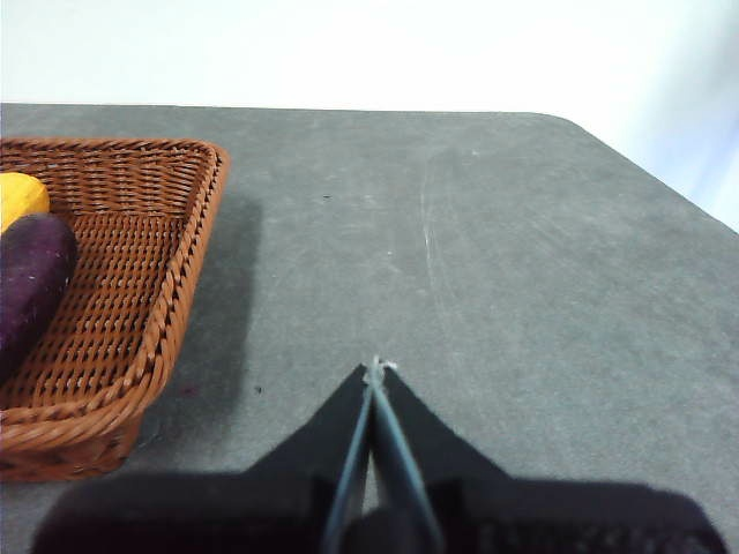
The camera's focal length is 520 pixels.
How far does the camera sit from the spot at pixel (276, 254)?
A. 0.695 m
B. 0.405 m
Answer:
B.
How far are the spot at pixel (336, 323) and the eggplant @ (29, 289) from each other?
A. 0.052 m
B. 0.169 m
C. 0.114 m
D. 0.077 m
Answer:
B.
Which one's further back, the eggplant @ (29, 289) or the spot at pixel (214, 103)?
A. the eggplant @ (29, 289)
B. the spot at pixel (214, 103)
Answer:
B.
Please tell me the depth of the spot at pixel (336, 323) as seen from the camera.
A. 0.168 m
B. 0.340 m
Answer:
B.
